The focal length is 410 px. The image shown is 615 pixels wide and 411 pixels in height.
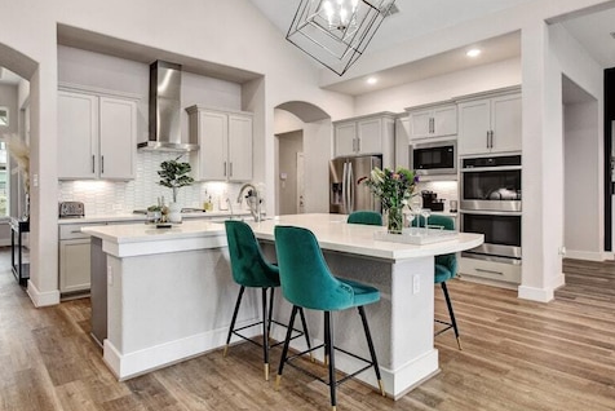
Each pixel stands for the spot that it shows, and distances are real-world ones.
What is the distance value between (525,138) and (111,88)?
5067 millimetres

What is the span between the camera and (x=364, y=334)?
2.53 metres

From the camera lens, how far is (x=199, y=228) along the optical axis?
3.07 metres

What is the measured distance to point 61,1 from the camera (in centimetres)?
399

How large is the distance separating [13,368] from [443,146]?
533 cm

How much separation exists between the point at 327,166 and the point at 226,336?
4.55 m

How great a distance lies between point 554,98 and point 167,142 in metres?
4.84

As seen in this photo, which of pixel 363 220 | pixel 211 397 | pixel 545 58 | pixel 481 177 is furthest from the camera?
pixel 481 177

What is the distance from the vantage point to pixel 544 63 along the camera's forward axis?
14.9 feet

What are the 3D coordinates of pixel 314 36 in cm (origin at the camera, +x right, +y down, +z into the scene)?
(10, -265, 624)

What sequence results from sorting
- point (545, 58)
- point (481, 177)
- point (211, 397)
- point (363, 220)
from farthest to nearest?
point (481, 177) → point (545, 58) → point (363, 220) → point (211, 397)

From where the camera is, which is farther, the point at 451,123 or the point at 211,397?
the point at 451,123

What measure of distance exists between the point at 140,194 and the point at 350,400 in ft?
13.6

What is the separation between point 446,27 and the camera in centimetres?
522

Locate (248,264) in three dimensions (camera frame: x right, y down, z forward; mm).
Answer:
(-396, 384, 2682)

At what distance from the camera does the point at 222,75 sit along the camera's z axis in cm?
599

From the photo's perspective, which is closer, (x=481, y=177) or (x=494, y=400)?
(x=494, y=400)

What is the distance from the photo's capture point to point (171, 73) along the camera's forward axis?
536 cm

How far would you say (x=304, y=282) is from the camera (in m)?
2.19

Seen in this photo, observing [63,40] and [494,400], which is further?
[63,40]

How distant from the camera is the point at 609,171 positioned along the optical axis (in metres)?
7.58

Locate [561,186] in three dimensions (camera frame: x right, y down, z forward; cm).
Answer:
(325, -26, 559)

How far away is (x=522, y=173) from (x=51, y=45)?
5302 mm
